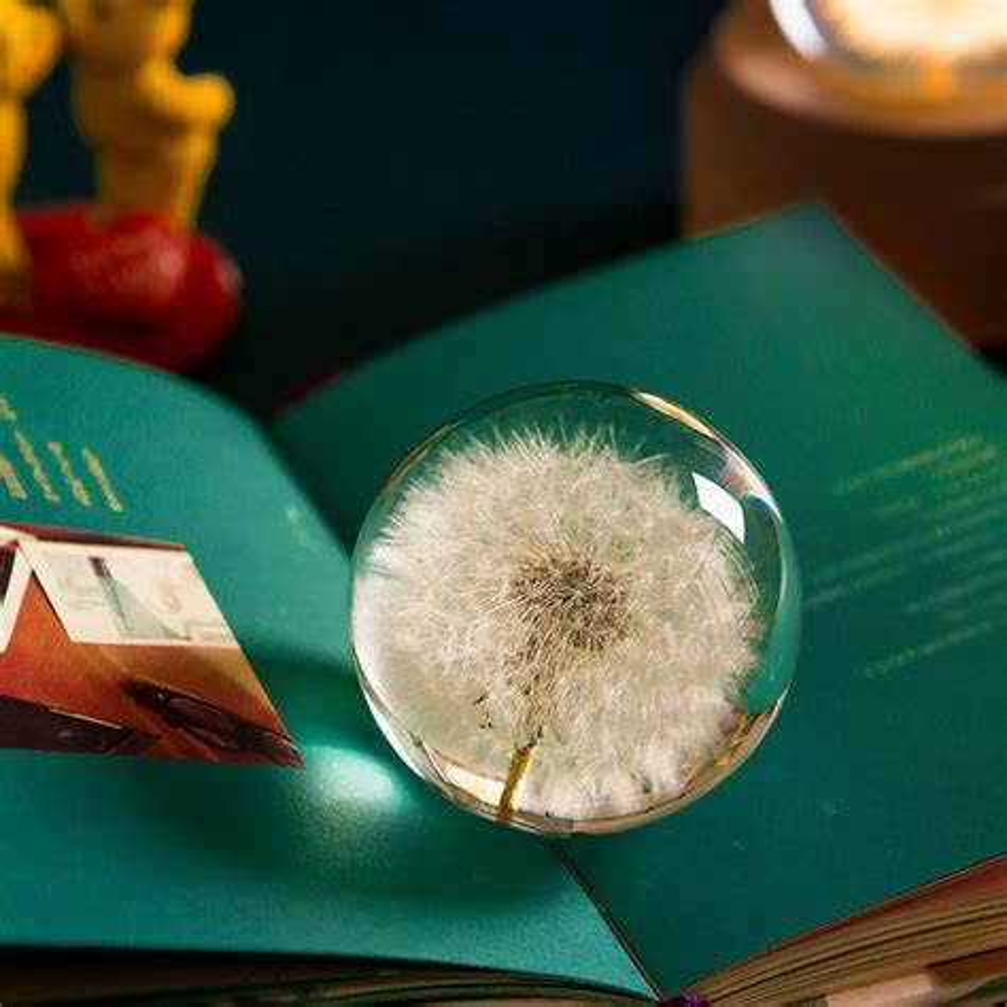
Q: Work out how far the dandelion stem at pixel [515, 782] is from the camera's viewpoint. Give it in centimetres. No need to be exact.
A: From where the picture was taken, the dandelion stem at pixel [515, 782] is about 41 cm away.
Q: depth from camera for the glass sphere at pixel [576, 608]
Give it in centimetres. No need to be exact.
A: The glass sphere at pixel [576, 608] is at a depth of 40 cm.
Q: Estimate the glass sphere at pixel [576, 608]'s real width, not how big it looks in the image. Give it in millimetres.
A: To fit around the glass sphere at pixel [576, 608], the fingers should spread 69 mm.
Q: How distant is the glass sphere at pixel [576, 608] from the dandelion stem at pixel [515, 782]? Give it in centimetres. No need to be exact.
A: Measured point to point, the dandelion stem at pixel [515, 782] and the glass sphere at pixel [576, 608] are 3 cm apart.
